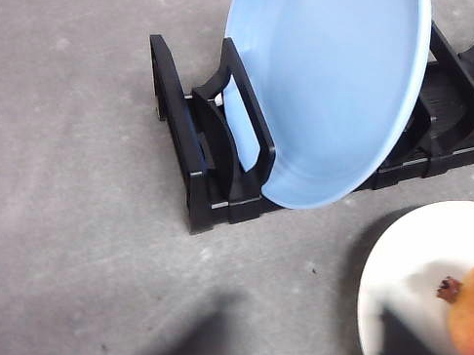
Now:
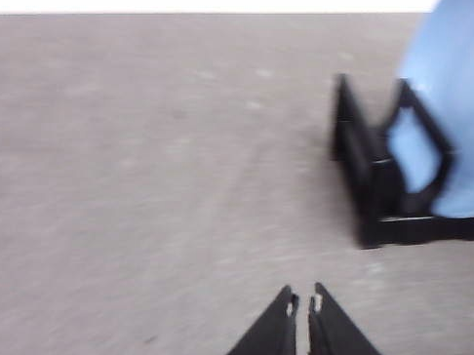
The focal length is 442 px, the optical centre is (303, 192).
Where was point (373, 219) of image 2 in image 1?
[196, 213]
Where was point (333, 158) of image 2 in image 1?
[160, 118]
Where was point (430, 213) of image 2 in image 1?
[258, 192]
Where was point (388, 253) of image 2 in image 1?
[218, 235]
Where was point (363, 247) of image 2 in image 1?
[193, 231]
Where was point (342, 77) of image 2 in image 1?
[152, 42]
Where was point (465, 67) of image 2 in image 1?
[290, 26]
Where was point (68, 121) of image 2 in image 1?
out of view
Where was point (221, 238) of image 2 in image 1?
[35, 244]
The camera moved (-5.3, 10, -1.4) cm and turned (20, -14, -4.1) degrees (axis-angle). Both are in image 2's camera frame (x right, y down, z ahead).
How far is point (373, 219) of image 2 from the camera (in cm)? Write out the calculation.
In image 1: (196, 213)
Lens distortion: small
With the camera's turn undone = (196, 213) rotated by (-20, 14, 4.1) degrees = (296, 370)
Parallax in y = 370 - 219 = 151 px
Pixels from centre = 370 - 192 = 178 px
Depth = (focal length * move down - pixels from centre * move ahead) / parallax = (442 * 10 - 178 * (-1.4)) / 151 = (4420 - (-249.2)) / 151 = 4669.2 / 151 = 30.9 cm
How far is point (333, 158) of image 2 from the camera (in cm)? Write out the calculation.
In image 1: (160, 118)
Lens distortion: small
With the camera's turn undone = (160, 118) rotated by (-20, 14, 4.1) degrees = (273, 268)
Parallax in y = 268 - 158 = 110 px
Pixels from centre = 268 - 192 = 76 px
Depth = (focal length * move down - pixels from centre * move ahead) / parallax = (442 * 10 - 76 * (-1.4)) / 110 = (4420 - (-106.4)) / 110 = 4526.4 / 110 = 41.1 cm
